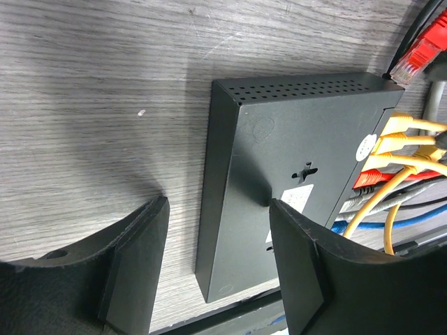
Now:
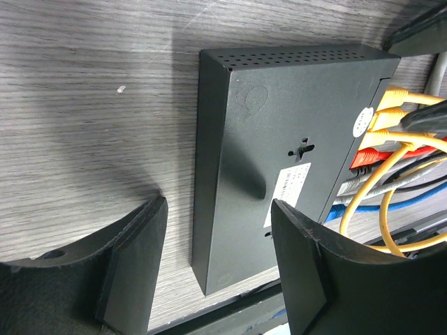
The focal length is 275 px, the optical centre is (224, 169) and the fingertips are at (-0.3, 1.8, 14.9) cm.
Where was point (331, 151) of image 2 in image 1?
[334, 173]
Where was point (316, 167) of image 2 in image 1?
[319, 188]
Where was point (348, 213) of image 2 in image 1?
[350, 228]
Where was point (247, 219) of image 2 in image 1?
[251, 233]
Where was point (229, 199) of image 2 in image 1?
[234, 214]
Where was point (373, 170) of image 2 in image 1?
[376, 190]
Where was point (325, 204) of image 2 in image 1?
[327, 221]
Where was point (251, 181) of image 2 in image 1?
[256, 199]
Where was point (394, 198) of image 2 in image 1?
[398, 215]
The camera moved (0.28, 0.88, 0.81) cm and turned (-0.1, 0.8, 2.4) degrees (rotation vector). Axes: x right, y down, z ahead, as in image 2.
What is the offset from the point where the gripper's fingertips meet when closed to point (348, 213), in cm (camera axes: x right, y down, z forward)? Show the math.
In image 1: (350, 228)
Lens distortion: small
Without the rotation = (350, 228) rotated by (0.1, -0.8, -2.4) degrees = (348, 222)
Parallax in y = 222 − 213 = 9 px, too small to triangulate
Depth ≈ 22.1 cm
Right of the camera = (x − centre x) × depth ÷ focal length = (348 − 224) × 22.1 ÷ 275 = 10.0 cm
Down from the camera = (y − centre y) × depth ÷ focal length = (213 − 169) × 22.1 ÷ 275 = 3.5 cm
Offset = (right, down, depth) − fingertips = (10.0, 3.5, 22.1) − (-0.3, 1.8, 14.9) = (10.3, 1.7, 7.2) cm
Is that point where the fingertips would close? no
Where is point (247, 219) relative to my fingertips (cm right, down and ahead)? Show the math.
In image 1: (251, 233)
Lens distortion: small
Without the rotation = (251, 233) rotated by (0.1, -0.8, -2.4) degrees = (250, 231)
Parallax in y = 231 − 219 = 12 px
Pixels from centre = 231 − 169 = 62 px
Depth = (focal length × move down − pixels from centre × move ahead) ÷ parallax = (275 × 0.88 − 62 × 0.81) ÷ 12 = (242 − 50.22) ÷ 12 = 191.78 ÷ 12 = 16.0 cm
Right of the camera = (x − centre x) × depth ÷ focal length = (247 − 224) × 16.0 ÷ 275 = 1.3 cm
Down from the camera = (y − centre y) × depth ÷ focal length = (219 − 169) × 16.0 ÷ 275 = 2.9 cm
Offset = (right, down, depth) − fingertips = (1.3, 2.9, 16.0) − (-0.3, 1.8, 14.9) = (1.6, 1.1, 1.1) cm
Is that point where the fingertips would close? maybe
